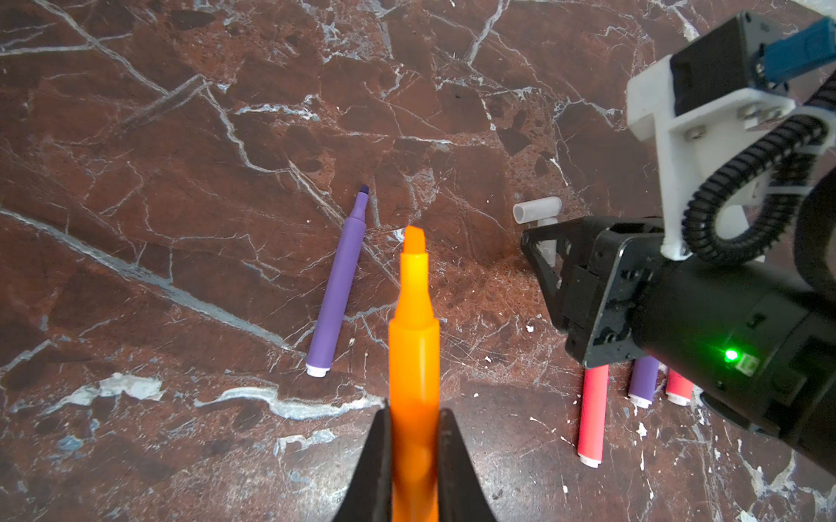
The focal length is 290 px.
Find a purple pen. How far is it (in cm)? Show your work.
Position in the image: (336, 289)
Edges: (315, 376), (366, 186)
Apparent size = √((366 - 315)² + (376 - 186)²) = 197 px
Physical size ≈ 12.4 cm
Depth = focal length × physical size / apparent size = 290 × 12.4 / 197 = 18.3 cm
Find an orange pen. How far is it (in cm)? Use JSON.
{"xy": [414, 338], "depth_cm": 7.9}
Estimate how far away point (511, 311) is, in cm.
23.1
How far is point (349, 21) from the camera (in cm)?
23.3
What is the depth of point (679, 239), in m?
0.13
